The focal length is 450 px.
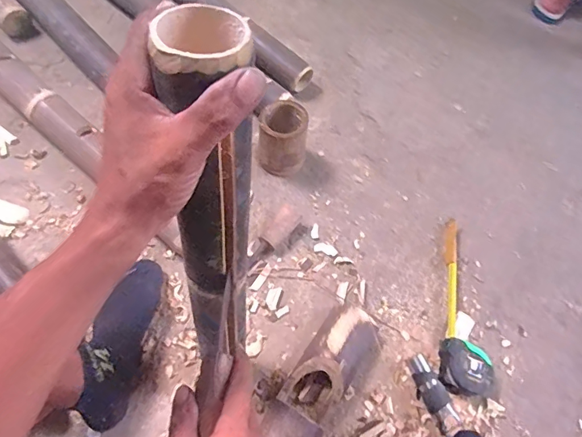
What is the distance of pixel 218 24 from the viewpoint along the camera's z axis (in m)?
0.273

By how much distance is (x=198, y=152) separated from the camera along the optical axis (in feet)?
0.845

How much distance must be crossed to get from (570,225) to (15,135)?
42.47 inches

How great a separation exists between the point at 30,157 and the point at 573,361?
101.1cm

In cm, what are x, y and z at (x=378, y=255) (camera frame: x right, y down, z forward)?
(15.7, 6.7, 80.5)

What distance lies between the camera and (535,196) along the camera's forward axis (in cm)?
90.3

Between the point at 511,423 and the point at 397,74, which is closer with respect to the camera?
the point at 511,423

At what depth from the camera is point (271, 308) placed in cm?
73.1

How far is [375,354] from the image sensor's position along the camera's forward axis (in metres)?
0.713

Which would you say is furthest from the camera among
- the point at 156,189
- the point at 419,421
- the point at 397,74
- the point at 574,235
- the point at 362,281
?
the point at 397,74

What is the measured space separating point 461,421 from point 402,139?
1.728 ft

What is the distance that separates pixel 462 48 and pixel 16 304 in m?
1.079

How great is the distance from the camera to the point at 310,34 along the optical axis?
102.6cm

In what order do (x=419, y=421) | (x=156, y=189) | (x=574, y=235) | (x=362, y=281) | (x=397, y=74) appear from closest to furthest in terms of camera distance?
(x=156, y=189)
(x=419, y=421)
(x=362, y=281)
(x=574, y=235)
(x=397, y=74)

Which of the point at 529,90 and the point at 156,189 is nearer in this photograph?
the point at 156,189

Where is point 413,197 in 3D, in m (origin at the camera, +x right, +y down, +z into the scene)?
(0.236, -0.040, 0.865)

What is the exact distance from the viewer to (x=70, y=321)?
0.883 ft

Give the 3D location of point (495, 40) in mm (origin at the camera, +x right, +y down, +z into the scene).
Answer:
(498, -433, 1097)

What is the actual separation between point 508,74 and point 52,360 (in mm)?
1093

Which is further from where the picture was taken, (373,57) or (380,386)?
(373,57)

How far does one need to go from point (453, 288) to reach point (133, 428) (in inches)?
21.77

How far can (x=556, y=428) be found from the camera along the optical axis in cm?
70.6

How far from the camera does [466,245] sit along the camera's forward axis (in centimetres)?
83.5
